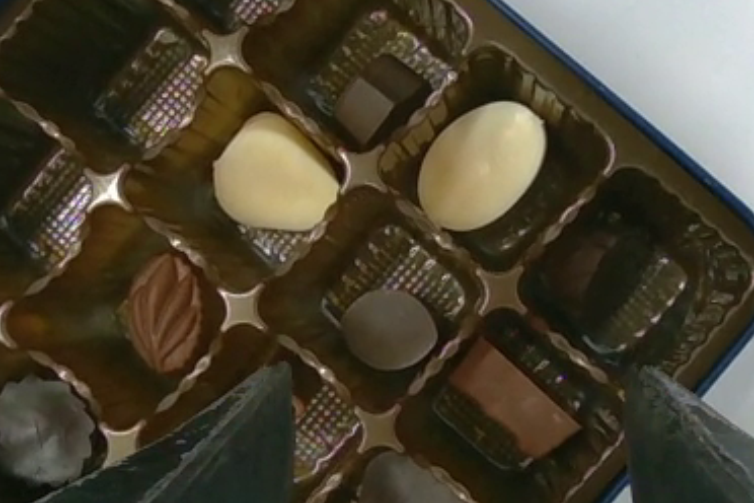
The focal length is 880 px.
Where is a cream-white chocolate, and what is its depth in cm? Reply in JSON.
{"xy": [479, 171], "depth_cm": 22.0}
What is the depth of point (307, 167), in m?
0.228
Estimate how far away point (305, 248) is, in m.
0.211
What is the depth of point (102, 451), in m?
0.226
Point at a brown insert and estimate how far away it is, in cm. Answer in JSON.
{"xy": [497, 80], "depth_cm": 21.4}
